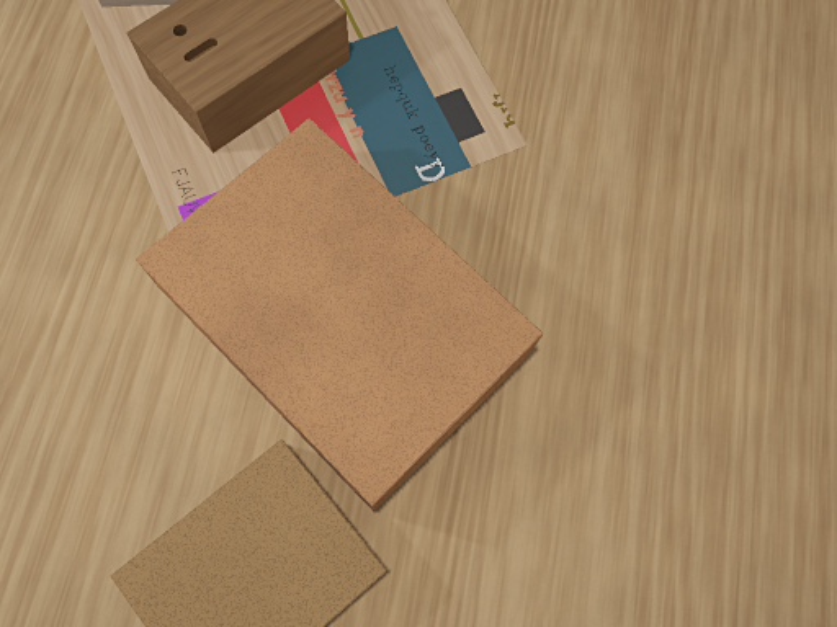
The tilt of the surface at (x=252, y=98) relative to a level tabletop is 90 deg.
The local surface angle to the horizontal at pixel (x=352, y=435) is 0 deg.
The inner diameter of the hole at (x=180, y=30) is 0.9 centimetres.
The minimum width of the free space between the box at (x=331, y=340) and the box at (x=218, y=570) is 0.9 centimetres.
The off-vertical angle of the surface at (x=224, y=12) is 90 deg.
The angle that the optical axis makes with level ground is 71 deg.
